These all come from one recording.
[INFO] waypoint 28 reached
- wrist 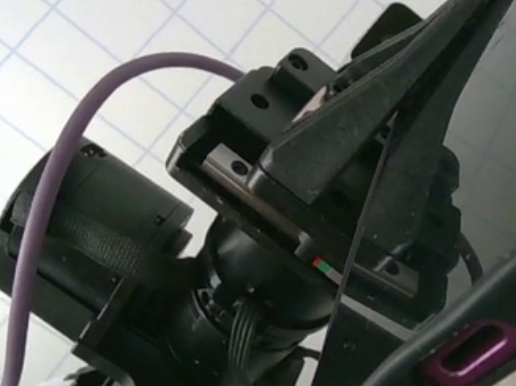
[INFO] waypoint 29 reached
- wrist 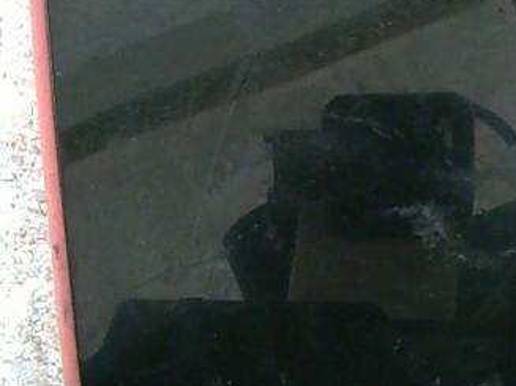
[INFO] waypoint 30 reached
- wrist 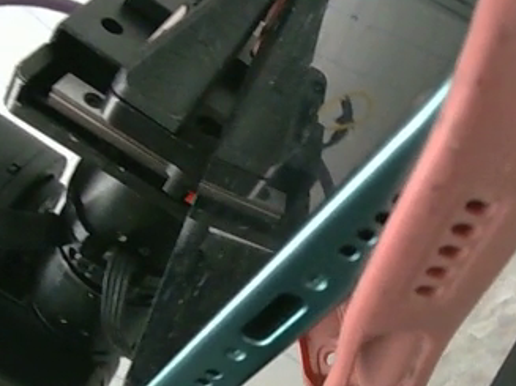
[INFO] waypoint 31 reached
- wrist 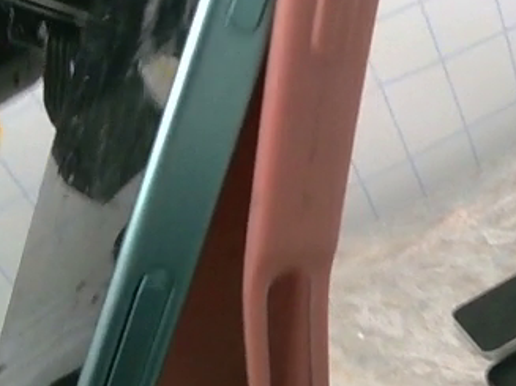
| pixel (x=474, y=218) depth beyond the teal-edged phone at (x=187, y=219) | 22.6 inches |
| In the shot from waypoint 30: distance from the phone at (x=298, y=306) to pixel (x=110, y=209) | 5.2 inches |
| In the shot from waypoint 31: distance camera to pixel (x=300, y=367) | 2.6 inches |
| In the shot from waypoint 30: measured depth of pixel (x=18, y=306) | 9.5 inches |
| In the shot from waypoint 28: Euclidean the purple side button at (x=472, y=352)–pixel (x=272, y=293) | 5.9 inches |
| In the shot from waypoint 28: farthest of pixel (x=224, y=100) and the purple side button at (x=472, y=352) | Pixel (x=224, y=100) |
